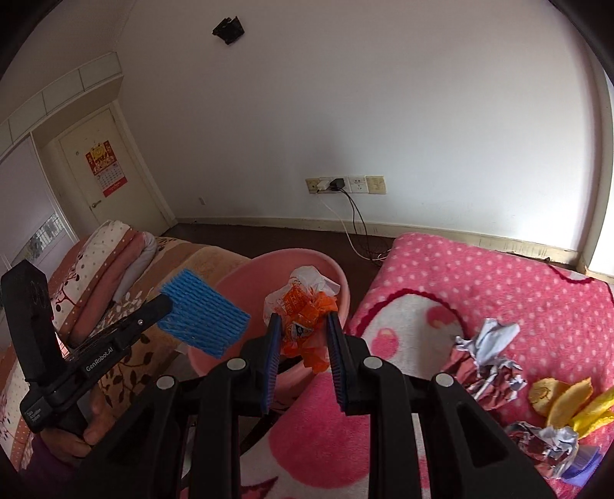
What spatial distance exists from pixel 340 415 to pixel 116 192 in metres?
3.224

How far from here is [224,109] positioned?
1134 mm

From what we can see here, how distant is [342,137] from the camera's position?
2.988 ft

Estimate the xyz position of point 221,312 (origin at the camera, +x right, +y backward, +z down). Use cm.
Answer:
(-8.0, -21.3, 4.9)

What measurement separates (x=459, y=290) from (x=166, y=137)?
7.634 feet

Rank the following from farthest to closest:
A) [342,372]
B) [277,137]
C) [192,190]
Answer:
[192,190], [277,137], [342,372]

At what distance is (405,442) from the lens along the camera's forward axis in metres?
0.042

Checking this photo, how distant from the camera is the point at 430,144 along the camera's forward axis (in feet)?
2.338

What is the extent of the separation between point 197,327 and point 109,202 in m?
3.062

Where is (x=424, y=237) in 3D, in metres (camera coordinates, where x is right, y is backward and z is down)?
(0.160, -0.290, -0.032)

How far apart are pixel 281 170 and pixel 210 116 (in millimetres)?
636

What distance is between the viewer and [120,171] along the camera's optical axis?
2.113 m

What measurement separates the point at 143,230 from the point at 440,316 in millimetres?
3275

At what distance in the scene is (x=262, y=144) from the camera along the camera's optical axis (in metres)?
1.186

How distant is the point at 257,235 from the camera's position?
1.659 metres

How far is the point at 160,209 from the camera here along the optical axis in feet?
8.827

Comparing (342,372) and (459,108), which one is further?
(459,108)

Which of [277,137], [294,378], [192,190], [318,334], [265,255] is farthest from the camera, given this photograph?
[192,190]

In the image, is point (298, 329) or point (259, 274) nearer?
point (298, 329)

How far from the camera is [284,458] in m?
0.151

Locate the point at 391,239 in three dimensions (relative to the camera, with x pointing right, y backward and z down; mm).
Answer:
(425, -1111, -103)

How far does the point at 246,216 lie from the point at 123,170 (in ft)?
6.577

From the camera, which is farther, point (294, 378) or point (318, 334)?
point (294, 378)
